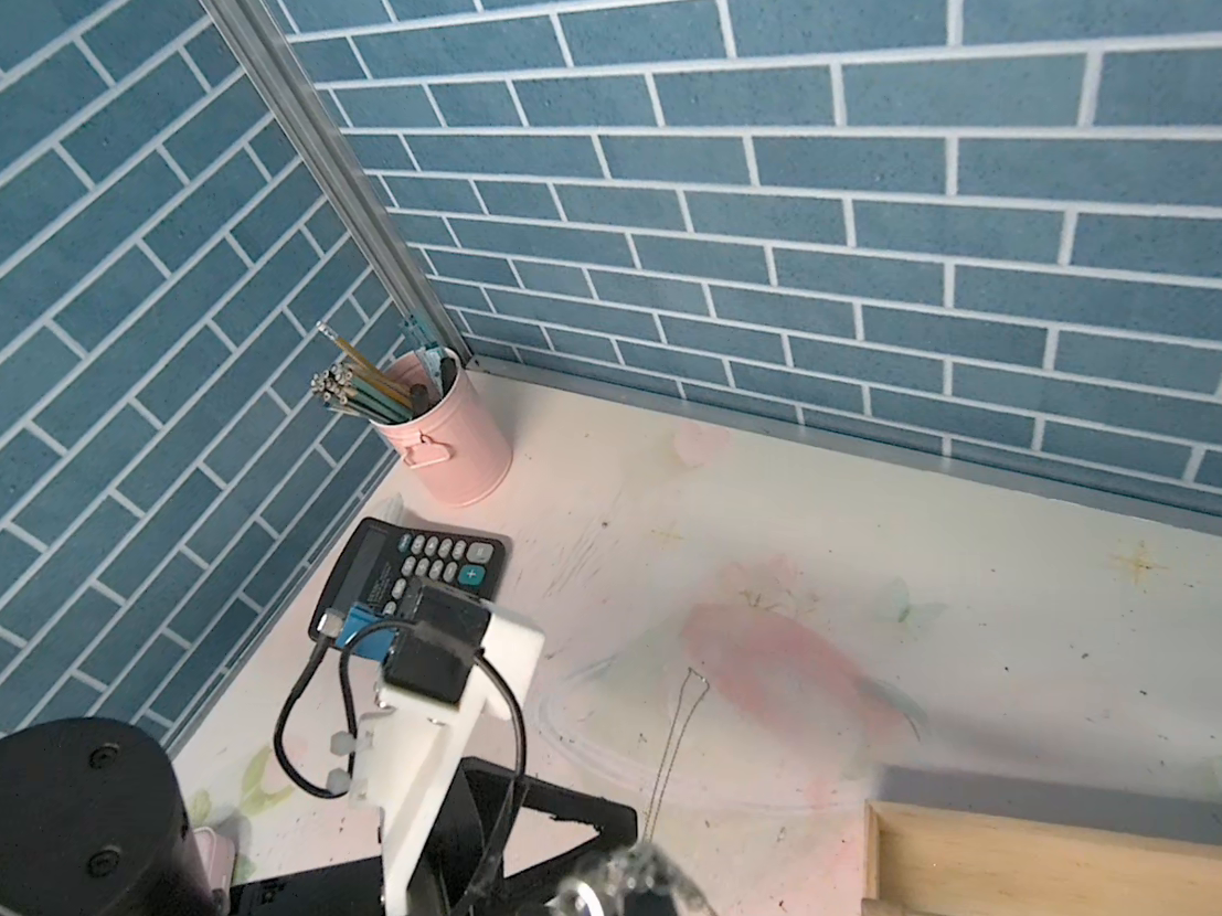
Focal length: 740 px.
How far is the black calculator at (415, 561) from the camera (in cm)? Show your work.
True size ≈ 16.0 cm
Edges: (325, 585), (500, 540)
Size in pixels = sqrt((500 - 325)^2 + (585 - 540)^2) = 181 px
Depth = focal length * true size / size in pixels = 740 * 16.0 / 181 = 65.4 cm
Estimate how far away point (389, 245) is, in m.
0.78
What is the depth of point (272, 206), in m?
0.69
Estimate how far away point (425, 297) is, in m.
0.83
